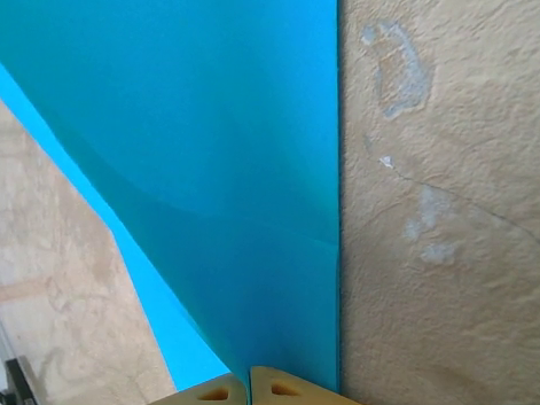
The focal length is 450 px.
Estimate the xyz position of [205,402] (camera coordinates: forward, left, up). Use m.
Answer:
(0.073, 0.011, -0.033)

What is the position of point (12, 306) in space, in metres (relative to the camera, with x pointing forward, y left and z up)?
(0.395, 0.235, -0.095)

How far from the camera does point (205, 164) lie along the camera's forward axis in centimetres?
8.1

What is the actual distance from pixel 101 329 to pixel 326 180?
152mm

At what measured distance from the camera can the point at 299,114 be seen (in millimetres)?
75

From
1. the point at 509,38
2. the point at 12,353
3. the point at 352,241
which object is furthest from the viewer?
the point at 12,353

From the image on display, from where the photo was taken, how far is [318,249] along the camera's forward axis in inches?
3.04

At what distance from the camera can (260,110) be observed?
0.078m

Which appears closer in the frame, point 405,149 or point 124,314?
point 405,149

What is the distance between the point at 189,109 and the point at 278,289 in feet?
0.118

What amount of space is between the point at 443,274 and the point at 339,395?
1.17 inches

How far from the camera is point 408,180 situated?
0.215ft

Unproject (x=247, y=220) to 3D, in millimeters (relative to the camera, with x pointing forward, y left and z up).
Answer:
(82, 4, -3)

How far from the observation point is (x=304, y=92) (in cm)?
7.4

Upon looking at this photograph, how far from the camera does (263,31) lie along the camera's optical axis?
0.076m

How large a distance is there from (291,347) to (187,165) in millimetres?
38

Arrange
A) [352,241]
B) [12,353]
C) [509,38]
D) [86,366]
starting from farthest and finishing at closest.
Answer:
[12,353], [86,366], [352,241], [509,38]

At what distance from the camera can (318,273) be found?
78 mm

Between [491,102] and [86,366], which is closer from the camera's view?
[491,102]

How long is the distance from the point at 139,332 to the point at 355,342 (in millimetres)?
101

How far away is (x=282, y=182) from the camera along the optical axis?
7.8 cm

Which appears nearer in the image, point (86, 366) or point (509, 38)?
point (509, 38)
